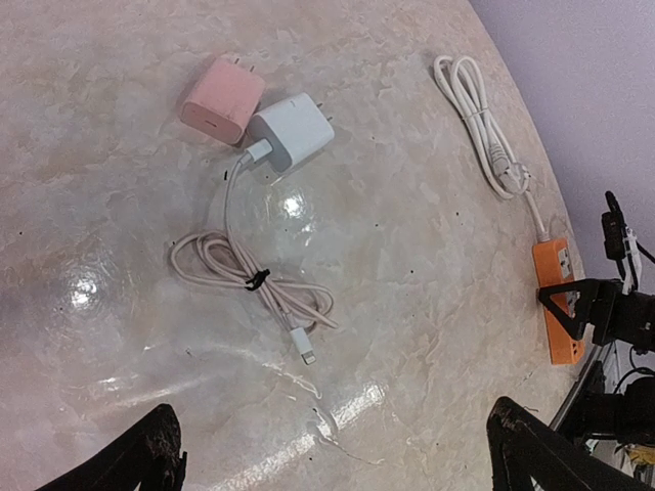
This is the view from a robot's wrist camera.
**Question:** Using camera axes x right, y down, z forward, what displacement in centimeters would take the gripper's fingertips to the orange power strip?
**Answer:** (27.0, -3.8, 28.9)

